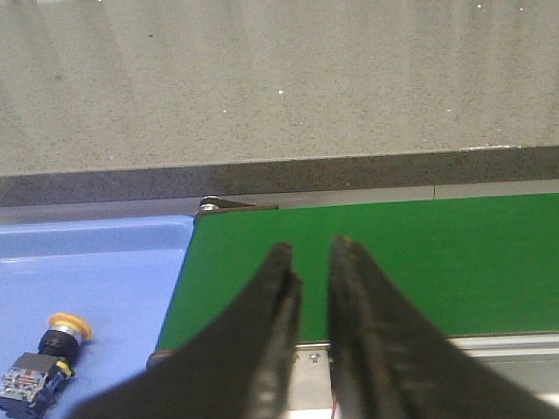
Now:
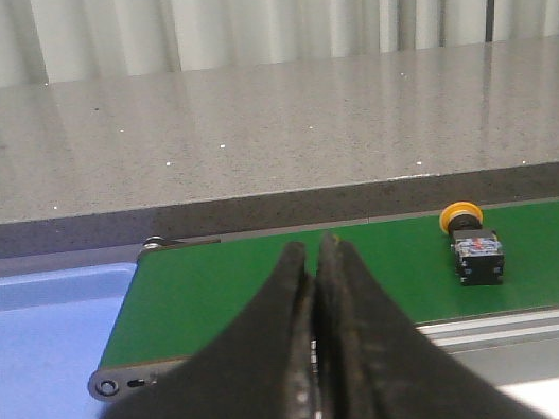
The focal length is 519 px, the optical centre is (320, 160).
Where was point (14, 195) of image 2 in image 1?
[71, 139]
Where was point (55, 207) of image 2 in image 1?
[112, 157]
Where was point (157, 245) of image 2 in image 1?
[214, 206]
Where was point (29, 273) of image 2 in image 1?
[88, 220]
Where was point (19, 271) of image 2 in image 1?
[79, 217]
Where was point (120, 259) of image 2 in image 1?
[180, 211]
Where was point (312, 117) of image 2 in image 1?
[377, 59]
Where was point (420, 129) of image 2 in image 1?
[499, 84]
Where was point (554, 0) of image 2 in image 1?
out of view
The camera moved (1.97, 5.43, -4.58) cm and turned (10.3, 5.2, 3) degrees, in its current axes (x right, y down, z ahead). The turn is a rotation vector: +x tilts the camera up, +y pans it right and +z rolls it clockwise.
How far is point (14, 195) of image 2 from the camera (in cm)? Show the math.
Same point in image 1: (71, 139)
Lens distortion: small
Corrected for the turn = (71, 139) rotated by (-10.3, -5.2, -3) degrees = (9, 249)
Shift in y = 249 − 195 = 54 px
Pixels from centre = 249 − 160 = 89 px
Depth = (focal length × move down − pixels from centre × move ahead) ÷ shift = (519 × 5.43 − 89 × (-4.58)) ÷ 54 = (2818.17 − (-407.62)) ÷ 54 = 3225.79 ÷ 54 = 59.7 cm
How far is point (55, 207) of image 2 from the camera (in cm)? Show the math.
Same point in image 1: (112, 157)
Lens distortion: small
Corrected for the turn = (112, 157) rotated by (-10.3, -5.2, -3) degrees = (53, 266)
Shift in y = 266 − 207 = 59 px
Pixels from centre = 266 − 160 = 106 px
Depth = (focal length × move down − pixels from centre × move ahead) ÷ shift = (519 × 5.43 − 106 × (-4.58)) ÷ 59 = (2818.17 − (-485.48)) ÷ 59 = 3303.65 ÷ 59 = 56.0 cm
